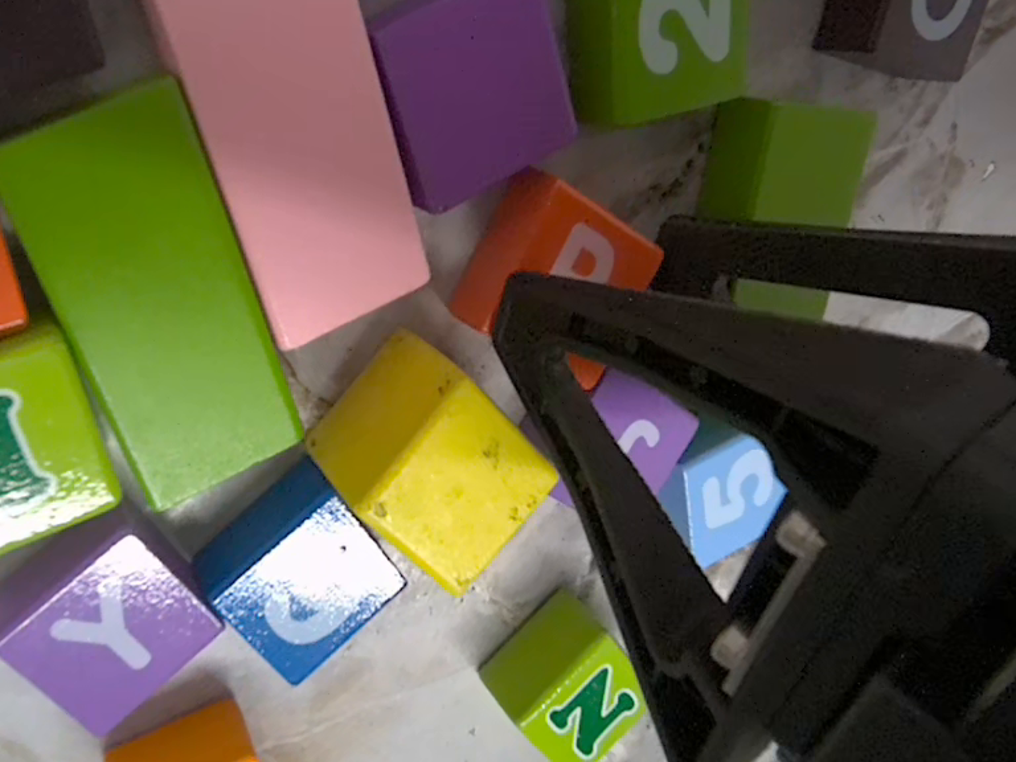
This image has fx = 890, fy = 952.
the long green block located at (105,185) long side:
2.3 inches
